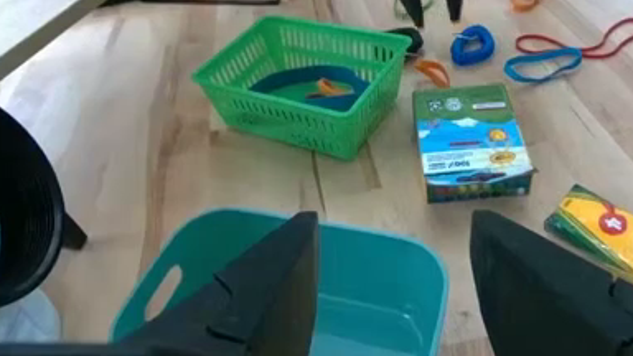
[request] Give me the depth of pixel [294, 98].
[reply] 482 millimetres
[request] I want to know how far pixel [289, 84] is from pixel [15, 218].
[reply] 267 millimetres
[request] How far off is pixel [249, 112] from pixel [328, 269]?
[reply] 168 millimetres
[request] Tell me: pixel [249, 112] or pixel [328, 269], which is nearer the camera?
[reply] Pixel [328, 269]
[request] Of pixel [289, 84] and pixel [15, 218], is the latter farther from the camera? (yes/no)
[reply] No
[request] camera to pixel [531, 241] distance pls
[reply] 88 millimetres
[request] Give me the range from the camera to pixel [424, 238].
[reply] 348 millimetres
